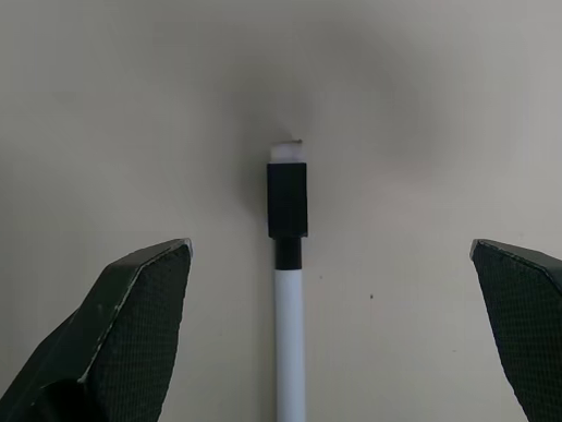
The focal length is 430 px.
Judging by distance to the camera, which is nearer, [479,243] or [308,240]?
[479,243]

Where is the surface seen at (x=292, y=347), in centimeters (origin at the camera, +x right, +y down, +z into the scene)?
(0.4, 4.5, 14.0)

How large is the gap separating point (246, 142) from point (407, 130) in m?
0.05

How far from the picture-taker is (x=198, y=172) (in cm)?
14.1

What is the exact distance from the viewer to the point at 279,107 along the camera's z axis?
142 millimetres

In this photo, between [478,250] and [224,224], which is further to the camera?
[224,224]

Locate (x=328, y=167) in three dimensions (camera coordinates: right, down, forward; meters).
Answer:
(0.016, -0.014, 0.141)

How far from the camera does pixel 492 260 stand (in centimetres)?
9.1

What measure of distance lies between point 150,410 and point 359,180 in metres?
0.09

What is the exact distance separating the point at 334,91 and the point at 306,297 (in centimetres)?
6.9

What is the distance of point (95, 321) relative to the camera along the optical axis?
6.4cm

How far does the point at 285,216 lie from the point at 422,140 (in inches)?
2.02

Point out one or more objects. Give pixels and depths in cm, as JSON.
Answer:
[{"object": "white marker", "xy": [288, 311], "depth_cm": 14.0}]

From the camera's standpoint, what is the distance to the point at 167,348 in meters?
0.09

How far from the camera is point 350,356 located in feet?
0.46

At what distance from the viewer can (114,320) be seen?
64mm

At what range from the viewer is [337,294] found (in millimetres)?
140

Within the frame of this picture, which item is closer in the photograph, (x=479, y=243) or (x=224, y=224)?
(x=479, y=243)
